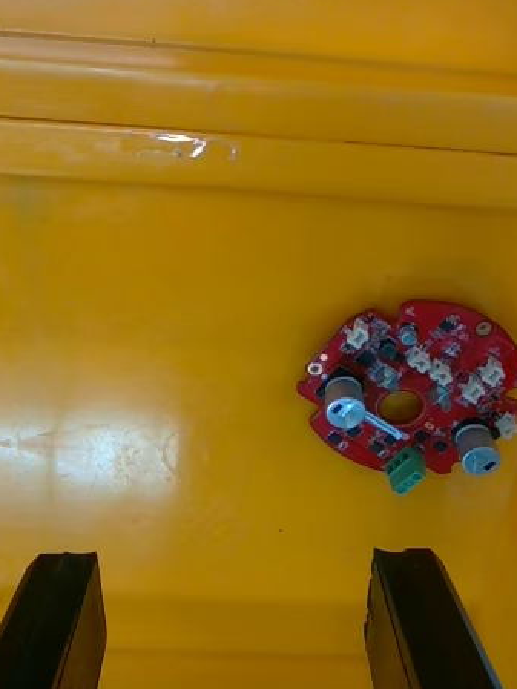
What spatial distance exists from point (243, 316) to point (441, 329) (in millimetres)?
80

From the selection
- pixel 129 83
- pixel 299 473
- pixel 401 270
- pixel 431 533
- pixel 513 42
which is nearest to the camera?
pixel 129 83

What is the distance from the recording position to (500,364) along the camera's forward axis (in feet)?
0.823

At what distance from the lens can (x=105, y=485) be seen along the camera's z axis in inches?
11.31

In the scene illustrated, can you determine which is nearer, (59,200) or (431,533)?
(59,200)

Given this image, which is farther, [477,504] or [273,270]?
[477,504]

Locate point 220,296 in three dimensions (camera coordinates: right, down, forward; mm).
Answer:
(-16, -20, 246)

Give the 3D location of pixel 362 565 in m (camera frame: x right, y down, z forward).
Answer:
(0.052, 0.111, 0.317)

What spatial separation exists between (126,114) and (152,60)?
1.80 inches

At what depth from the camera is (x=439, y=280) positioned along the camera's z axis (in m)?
0.247

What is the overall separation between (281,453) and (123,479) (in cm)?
7.5

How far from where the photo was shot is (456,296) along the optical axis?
0.824 feet

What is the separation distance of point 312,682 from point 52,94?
12.49 inches

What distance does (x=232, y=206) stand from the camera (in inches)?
9.02

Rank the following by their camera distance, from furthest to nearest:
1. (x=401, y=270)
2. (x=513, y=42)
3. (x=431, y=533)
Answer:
(x=431, y=533)
(x=401, y=270)
(x=513, y=42)

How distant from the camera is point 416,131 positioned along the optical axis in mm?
158

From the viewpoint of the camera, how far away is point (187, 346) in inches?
10.06

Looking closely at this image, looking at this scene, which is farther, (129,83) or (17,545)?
(17,545)

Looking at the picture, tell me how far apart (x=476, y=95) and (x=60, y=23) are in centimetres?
14.0

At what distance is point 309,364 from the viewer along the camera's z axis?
25.6 cm

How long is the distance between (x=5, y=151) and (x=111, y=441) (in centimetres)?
15.4

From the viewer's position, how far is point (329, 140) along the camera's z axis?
0.158 m

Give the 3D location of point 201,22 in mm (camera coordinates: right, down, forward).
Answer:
(-20, -112, 198)
